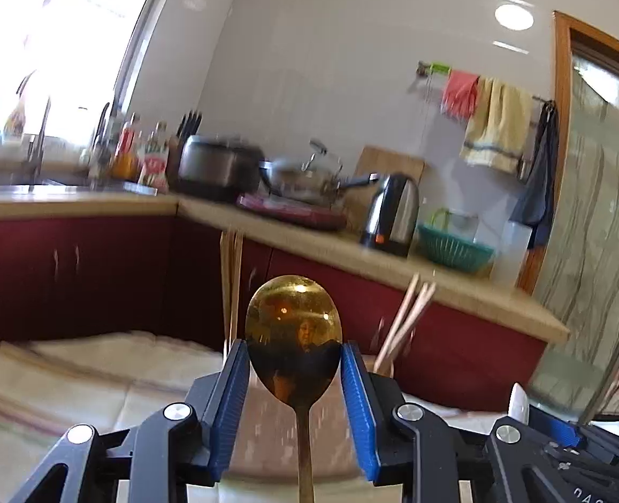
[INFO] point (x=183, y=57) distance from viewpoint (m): 1.40
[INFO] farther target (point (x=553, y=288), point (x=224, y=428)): point (x=553, y=288)
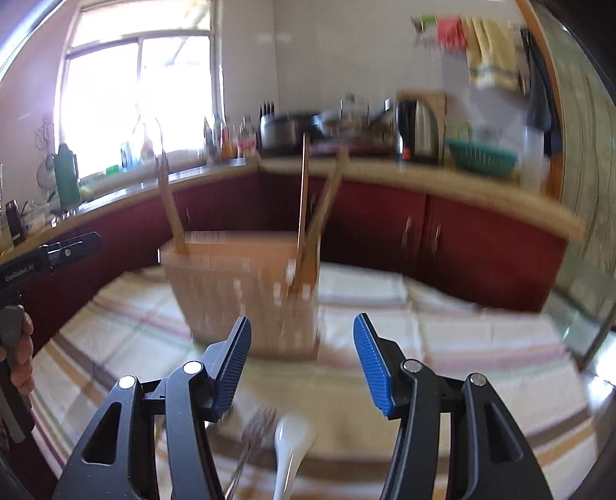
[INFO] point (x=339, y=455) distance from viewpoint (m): 0.17
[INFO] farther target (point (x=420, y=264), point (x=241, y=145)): point (x=241, y=145)
